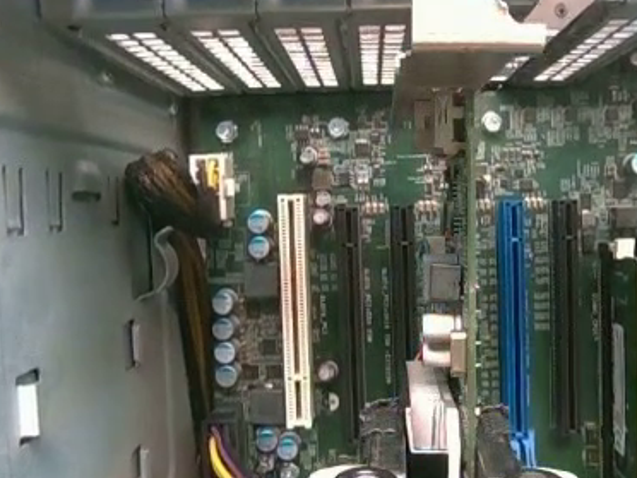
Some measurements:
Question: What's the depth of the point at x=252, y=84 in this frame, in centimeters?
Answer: 23.8 cm.

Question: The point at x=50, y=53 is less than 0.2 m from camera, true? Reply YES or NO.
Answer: YES.

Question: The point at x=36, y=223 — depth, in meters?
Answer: 0.153 m.

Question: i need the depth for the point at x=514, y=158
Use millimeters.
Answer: 251 mm.

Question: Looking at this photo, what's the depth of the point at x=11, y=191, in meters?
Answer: 0.142 m.

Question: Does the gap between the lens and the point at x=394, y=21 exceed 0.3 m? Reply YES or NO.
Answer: NO.

